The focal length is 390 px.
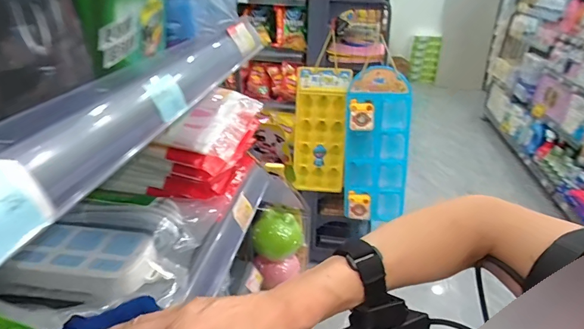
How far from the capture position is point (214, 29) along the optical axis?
0.433 meters

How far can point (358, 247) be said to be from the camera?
1.052 feet

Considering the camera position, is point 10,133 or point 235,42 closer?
point 10,133

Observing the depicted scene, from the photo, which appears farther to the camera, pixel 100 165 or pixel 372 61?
pixel 372 61

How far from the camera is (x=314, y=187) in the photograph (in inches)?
71.63

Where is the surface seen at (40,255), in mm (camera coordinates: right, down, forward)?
(-265, 96, 407)

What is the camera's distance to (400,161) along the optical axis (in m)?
1.752

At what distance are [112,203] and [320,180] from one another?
1.397 m

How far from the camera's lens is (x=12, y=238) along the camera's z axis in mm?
165

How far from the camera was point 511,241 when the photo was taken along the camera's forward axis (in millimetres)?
300

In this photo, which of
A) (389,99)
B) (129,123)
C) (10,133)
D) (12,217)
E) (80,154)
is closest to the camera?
(12,217)

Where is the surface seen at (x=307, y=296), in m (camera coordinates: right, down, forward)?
(0.011, 0.097, 0.283)

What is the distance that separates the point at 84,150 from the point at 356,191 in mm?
1606

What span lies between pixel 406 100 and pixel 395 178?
1.246 ft

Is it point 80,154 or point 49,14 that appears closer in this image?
point 49,14

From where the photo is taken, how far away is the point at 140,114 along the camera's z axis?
0.279 metres

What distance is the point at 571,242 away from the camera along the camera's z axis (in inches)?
10.33

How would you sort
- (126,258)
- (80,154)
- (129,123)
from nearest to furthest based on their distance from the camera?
(80,154) → (129,123) → (126,258)

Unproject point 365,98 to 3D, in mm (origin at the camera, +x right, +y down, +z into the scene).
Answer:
(311, -281, 1633)

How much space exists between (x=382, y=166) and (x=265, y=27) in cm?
81.5

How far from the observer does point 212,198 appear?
512 mm

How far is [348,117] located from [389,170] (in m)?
0.315

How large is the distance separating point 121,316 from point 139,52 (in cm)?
20.1
